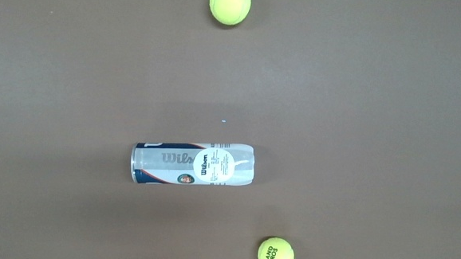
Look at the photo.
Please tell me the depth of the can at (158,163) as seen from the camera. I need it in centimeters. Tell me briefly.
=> Measured from the camera, the can at (158,163) is 53cm away.
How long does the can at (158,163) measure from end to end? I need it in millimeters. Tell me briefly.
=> A ruler laid along the can at (158,163) would read about 211mm.
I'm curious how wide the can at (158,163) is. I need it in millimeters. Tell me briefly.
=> A gripper closing on the can at (158,163) needs an opening of about 71mm.
